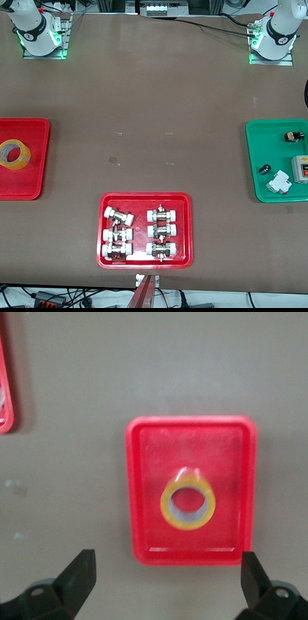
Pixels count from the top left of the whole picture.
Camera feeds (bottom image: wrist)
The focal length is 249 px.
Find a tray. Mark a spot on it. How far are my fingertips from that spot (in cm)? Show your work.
Where the fingertips would meet: pixel (171, 557), depth ≈ 16.4 cm
Tray: pixel (144, 530), depth ≈ 57.4 cm
Forward = object depth − fingertip depth = 57.4 − 16.4 = 41.0 cm
Right of the fingertips ≈ -8.9 cm
Down from the fingertips ≈ 8.8 cm
Distance = √(forward² + right² + down²) = √(41.0² + (-8.9)² + 8.8²) = 42.9 cm
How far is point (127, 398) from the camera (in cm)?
51.1
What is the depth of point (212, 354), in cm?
48.8
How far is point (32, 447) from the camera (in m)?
0.539
